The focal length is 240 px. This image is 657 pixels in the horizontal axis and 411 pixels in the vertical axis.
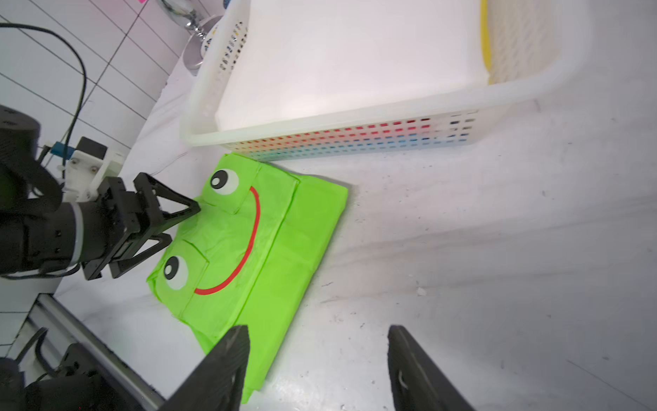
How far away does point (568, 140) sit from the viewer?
21.9cm

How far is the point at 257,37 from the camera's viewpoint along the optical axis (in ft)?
1.049

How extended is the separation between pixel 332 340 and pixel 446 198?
6.73 inches

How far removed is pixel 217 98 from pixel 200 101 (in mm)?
24

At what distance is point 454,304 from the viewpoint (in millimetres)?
206

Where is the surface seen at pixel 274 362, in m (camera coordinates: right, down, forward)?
(-0.056, 0.151, 0.242)

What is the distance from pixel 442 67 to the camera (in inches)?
7.86

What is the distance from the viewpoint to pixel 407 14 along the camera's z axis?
0.222 metres

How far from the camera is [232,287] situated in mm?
275

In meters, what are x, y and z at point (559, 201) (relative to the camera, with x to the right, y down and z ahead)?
(0.193, -0.003, 0.206)

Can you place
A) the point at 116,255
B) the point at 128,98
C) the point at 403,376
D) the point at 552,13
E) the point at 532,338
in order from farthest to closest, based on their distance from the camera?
1. the point at 128,98
2. the point at 116,255
3. the point at 532,338
4. the point at 552,13
5. the point at 403,376

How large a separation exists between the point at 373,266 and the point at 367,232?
34 mm

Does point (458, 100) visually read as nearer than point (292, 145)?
Yes

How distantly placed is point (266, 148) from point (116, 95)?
19.91 inches

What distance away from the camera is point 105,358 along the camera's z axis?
32.6 centimetres

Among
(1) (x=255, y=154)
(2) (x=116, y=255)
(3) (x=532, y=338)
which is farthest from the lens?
(1) (x=255, y=154)

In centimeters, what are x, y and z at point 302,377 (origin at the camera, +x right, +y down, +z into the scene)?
(-2.5, 15.4, 22.8)

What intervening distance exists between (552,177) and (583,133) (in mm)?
47

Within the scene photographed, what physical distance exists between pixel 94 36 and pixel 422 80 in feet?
2.229

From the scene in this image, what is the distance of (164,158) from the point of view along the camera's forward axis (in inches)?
18.67

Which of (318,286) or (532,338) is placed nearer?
(532,338)

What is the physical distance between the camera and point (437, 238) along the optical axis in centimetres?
22.9
